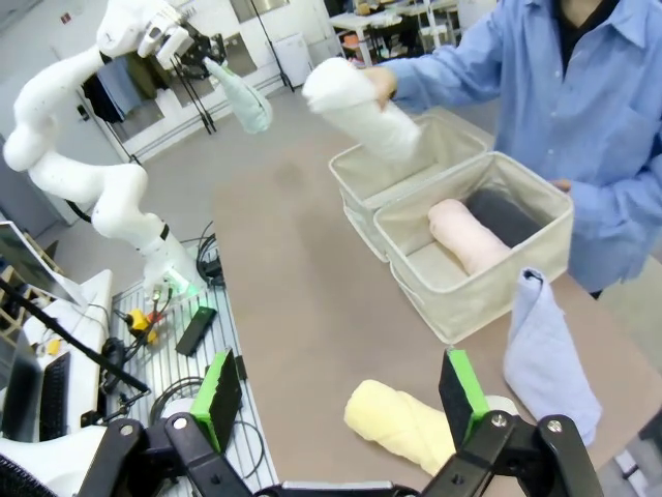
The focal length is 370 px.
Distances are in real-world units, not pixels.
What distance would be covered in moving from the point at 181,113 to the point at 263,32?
4.359 feet

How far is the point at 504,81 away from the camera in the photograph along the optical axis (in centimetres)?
61.8

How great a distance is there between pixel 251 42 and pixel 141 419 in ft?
13.50

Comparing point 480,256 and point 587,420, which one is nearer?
point 587,420

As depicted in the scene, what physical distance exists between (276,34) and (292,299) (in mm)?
4047

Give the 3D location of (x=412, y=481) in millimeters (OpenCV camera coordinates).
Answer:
(113, 317, 457)

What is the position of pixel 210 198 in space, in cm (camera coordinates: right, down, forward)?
(-96.8, -46.5, 287.6)

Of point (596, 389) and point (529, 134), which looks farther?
point (529, 134)

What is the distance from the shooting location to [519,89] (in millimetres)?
577

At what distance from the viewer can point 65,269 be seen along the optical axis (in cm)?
305.6

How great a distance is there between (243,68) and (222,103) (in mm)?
472

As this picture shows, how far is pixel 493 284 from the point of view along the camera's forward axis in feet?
1.70

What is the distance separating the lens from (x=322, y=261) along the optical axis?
79.9cm

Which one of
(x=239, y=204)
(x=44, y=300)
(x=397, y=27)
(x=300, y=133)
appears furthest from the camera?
(x=300, y=133)

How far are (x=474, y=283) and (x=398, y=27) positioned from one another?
2946mm

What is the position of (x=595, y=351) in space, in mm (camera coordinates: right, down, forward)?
(415, 149, 477)

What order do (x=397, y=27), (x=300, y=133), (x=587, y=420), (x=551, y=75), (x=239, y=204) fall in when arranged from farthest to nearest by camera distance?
(x=300, y=133), (x=397, y=27), (x=239, y=204), (x=551, y=75), (x=587, y=420)

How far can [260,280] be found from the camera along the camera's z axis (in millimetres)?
824

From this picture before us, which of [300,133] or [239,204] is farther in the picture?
[300,133]

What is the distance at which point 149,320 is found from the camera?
1.00 metres

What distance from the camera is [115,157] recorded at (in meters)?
3.80

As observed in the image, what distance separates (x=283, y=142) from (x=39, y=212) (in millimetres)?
3146

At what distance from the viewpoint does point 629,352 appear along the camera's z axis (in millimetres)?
450
